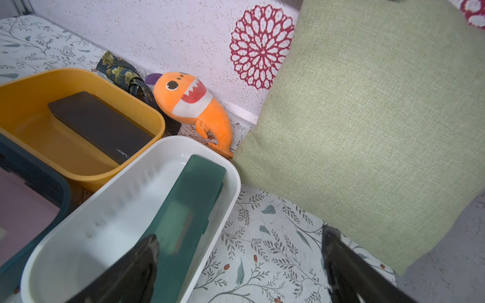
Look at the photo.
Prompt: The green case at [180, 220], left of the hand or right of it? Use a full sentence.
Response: To grasp the green case, the jaws have to slide left.

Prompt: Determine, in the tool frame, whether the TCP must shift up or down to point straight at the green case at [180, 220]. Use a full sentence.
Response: In the gripper's own frame, pointing straight at the green case at [180, 220] requires the gripper to move down.

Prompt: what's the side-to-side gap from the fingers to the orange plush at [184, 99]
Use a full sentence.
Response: The lateral move that lines the hand up with the orange plush is 12.1 cm left.

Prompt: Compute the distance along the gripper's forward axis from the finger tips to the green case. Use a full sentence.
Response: For the fingertips to be even with the green case, the arm must advance 11.3 cm.

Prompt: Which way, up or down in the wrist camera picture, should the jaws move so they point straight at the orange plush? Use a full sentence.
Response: Per the wrist feed, pointing the jaws at the orange plush needs a move up.

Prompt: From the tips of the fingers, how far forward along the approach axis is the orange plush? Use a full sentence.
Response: Measured along the approach axis, the fingertips are short of the orange plush by 29.9 cm.

